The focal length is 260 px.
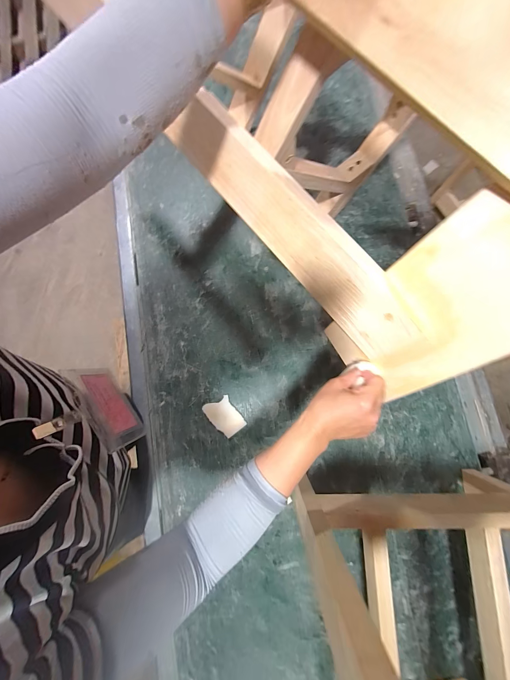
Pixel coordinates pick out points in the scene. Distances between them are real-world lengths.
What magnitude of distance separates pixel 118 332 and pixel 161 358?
783 millimetres

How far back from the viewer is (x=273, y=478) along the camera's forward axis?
1.031 ft

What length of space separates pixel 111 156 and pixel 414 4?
276 millimetres

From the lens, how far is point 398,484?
0.65 meters

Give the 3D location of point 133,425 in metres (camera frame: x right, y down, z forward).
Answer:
(-0.149, 0.104, 0.320)

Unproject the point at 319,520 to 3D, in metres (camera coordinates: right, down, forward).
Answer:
(0.110, 0.308, 0.446)

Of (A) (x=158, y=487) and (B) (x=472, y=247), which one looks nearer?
(B) (x=472, y=247)

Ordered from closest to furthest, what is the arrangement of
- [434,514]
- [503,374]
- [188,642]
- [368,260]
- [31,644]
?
1. [31,644]
2. [368,260]
3. [434,514]
4. [188,642]
5. [503,374]

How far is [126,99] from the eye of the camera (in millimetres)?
216

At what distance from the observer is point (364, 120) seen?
2.744ft

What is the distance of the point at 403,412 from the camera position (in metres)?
0.68

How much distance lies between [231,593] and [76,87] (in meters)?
0.91

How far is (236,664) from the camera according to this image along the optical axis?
609 mm

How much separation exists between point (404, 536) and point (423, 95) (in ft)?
2.73

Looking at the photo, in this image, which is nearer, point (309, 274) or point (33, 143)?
point (33, 143)

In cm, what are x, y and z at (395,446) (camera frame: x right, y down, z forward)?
(36.1, 27.3, 67.4)

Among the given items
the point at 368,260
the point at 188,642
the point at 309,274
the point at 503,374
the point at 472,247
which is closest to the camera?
the point at 472,247

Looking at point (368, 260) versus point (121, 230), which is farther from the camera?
point (121, 230)

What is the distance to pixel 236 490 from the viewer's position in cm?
32.1

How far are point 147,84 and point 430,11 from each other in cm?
23.3

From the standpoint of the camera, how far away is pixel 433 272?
0.902 feet

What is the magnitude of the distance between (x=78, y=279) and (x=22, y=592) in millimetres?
1787

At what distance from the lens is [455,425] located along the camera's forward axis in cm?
67.9
